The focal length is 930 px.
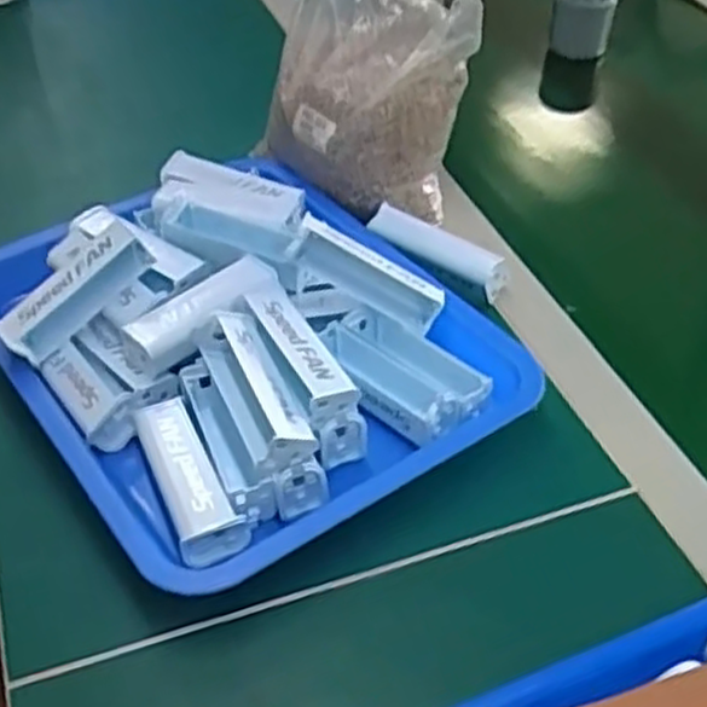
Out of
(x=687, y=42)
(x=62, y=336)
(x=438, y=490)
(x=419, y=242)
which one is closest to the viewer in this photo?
(x=438, y=490)

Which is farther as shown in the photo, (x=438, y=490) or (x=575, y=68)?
(x=575, y=68)

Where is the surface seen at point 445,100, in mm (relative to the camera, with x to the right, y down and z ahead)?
(67, -183, 685)

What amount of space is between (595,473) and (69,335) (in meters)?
0.320

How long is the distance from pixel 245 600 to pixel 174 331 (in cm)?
16.2

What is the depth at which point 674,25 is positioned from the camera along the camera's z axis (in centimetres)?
163.5

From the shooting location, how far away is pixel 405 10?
67.1cm

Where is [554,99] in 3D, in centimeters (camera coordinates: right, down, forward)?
(20.9, -26.4, 98.7)

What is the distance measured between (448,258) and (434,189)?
0.258 feet

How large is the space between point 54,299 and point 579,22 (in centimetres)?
62.5

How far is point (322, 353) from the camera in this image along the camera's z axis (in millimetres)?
533

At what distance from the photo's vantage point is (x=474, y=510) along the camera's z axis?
20.04 inches

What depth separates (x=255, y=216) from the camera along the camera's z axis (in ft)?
2.065

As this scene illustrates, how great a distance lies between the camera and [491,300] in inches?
25.61

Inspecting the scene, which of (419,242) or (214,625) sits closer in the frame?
(214,625)

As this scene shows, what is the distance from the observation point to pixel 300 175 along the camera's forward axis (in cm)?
69.6

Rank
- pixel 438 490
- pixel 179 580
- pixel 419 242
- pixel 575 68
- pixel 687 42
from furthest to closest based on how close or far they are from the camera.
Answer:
pixel 687 42 → pixel 575 68 → pixel 419 242 → pixel 438 490 → pixel 179 580

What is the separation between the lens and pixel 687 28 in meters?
1.636

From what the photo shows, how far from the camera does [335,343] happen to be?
0.593 meters

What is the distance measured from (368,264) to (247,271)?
7.7 centimetres

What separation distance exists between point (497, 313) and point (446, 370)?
0.097 metres

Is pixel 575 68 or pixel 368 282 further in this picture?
pixel 575 68

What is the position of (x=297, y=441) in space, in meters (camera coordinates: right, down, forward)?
(-0.029, 0.046, 0.488)
